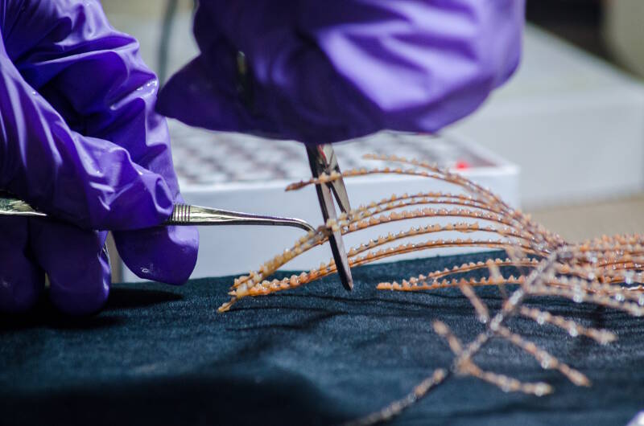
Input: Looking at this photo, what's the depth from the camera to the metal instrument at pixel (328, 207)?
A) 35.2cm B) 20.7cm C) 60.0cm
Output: A
